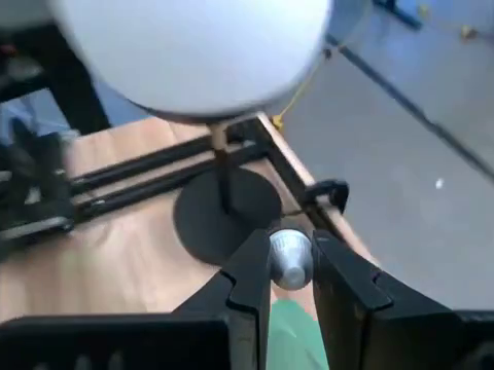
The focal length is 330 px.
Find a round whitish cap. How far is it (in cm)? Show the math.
Position in the image: (289, 272)
Opposite edges: (290, 229), (292, 290)
Span in the image = √((292 − 290)² + (290 − 229)²) = 61 px
True span ≈ 1.9 cm
Depth = focal length × true span / span in the image = 330 × 1.9 / 61 = 10.3 cm
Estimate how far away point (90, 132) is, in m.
0.756
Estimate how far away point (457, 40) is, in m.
2.425
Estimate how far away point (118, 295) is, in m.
0.414
